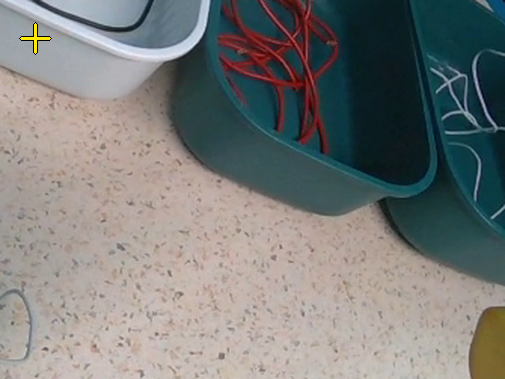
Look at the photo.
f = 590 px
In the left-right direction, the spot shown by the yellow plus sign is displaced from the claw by 6.9 cm left.
